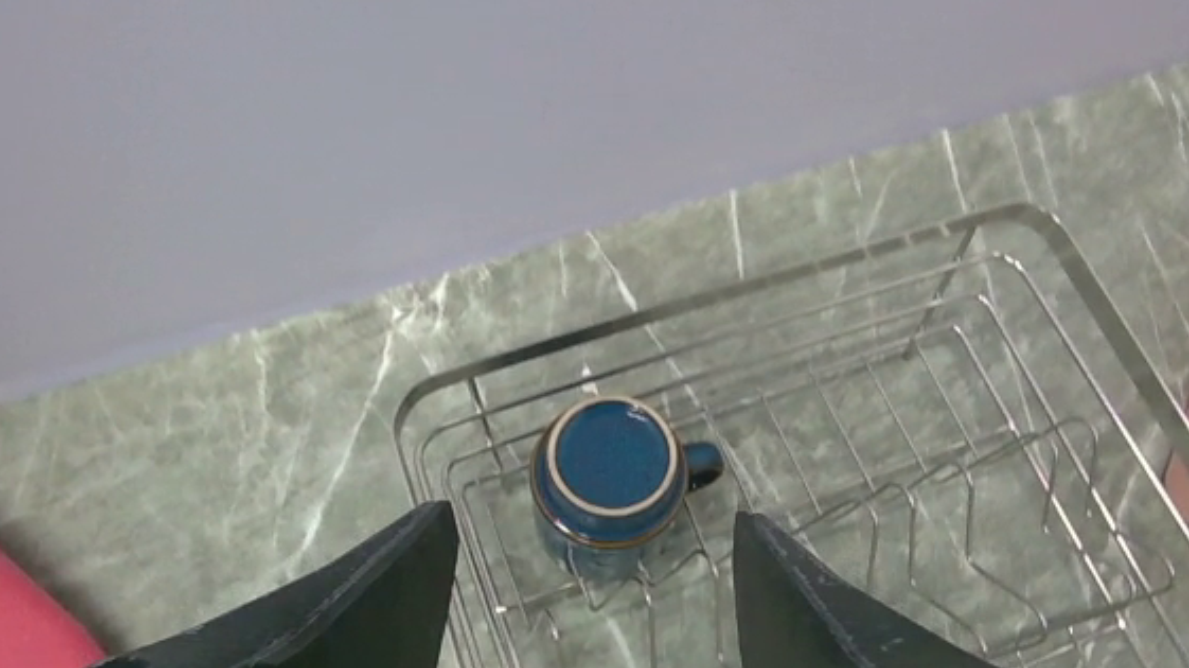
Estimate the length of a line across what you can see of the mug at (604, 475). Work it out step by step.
Real span ≈ 6.1 cm
Edge pixels: (548, 426), (666, 529)
Apparent span = sqrt((666 - 548)^2 + (529 - 426)^2) = 157 px
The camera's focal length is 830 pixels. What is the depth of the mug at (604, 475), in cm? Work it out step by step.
Depth = focal length * real span / apparent span = 830 * 6.1 / 157 = 32.2 cm
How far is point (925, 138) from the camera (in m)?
0.526
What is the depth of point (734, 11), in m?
0.375
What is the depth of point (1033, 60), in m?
0.498
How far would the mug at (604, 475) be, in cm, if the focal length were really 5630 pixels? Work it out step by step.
Depth = focal length * real span / apparent span = 5630 * 6.1 / 157 = 218.7 cm
